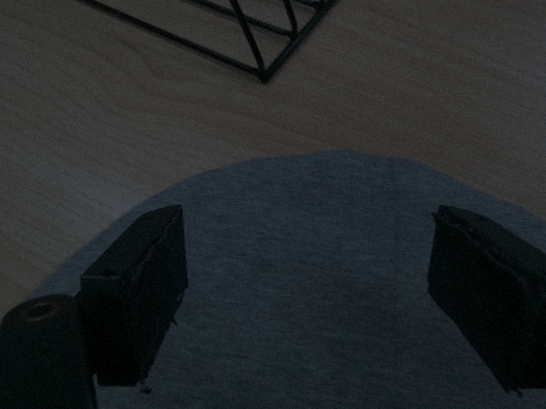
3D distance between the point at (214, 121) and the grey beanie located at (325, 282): 89mm
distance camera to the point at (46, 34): 200mm
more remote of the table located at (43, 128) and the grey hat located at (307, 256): The table
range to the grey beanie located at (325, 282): 135mm
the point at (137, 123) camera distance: 171mm
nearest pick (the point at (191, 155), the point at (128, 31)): The point at (191, 155)
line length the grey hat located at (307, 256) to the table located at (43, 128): 134mm
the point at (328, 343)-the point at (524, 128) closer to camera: The point at (328, 343)
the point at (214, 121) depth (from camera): 172mm
